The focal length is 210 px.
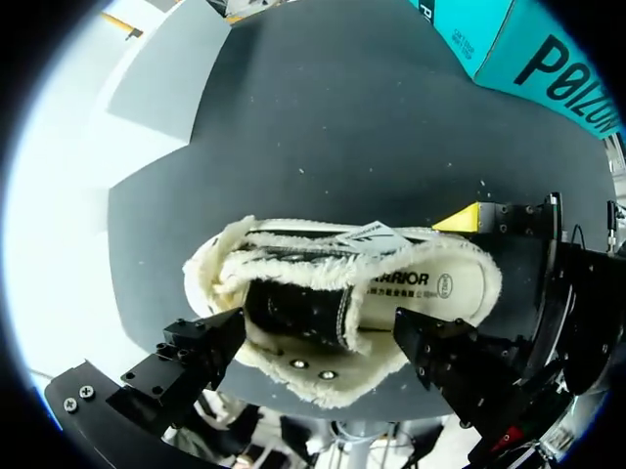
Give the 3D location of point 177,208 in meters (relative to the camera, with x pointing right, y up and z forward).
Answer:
(-0.187, 0.042, 0.227)

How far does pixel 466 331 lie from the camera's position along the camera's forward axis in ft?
0.205

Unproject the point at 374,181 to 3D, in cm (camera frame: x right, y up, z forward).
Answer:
(4.7, 5.0, 16.7)

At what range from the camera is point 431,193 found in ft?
0.505

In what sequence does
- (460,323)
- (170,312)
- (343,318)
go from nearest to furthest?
1. (460,323)
2. (343,318)
3. (170,312)

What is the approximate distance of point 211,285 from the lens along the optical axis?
0.379ft

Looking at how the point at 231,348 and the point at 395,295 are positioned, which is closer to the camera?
the point at 231,348

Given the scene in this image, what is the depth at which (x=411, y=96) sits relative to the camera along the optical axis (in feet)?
0.499

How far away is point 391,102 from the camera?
158 millimetres

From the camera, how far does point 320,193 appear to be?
178 mm

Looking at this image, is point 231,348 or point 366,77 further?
point 366,77

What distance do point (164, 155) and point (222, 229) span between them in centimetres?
18.3

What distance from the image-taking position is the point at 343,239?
0.124m

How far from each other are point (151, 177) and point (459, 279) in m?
0.419

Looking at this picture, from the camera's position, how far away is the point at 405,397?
161 millimetres

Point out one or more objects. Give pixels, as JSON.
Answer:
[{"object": "tongue", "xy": [295, 311]}]

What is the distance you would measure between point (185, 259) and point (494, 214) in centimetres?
31.4

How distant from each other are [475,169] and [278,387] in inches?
12.33
